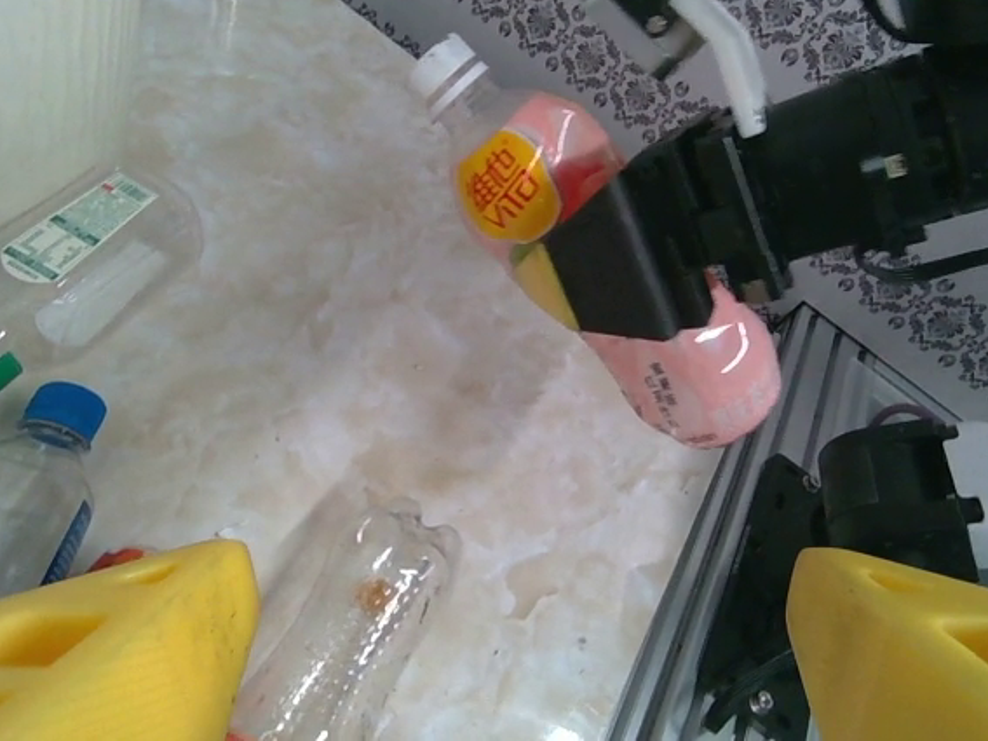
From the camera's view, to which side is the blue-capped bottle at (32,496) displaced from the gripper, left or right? left
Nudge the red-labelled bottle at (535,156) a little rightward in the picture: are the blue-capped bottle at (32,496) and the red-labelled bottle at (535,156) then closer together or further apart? further apart
